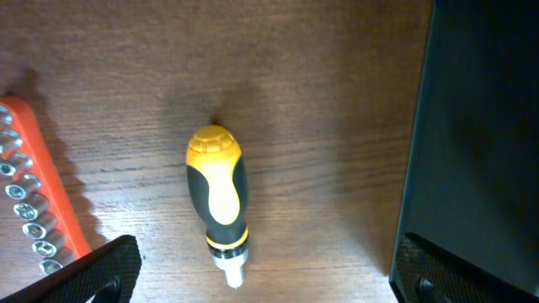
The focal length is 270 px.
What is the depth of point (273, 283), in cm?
19.6
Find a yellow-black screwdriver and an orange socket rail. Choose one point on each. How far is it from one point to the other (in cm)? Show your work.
Yellow-black screwdriver: pixel (214, 161), depth ≈ 12.3 cm
Orange socket rail: pixel (23, 122), depth ≈ 13.6 cm
Offset across the image ≈ 10.1 cm
Depth offset = 13.6 − 12.3 = 1.3 cm
Total distance = √(offset across the image² + depth offset²) = √(10.1² + 1.3²) = 10.2 cm
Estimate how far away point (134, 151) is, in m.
0.153
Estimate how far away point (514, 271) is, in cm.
9.1
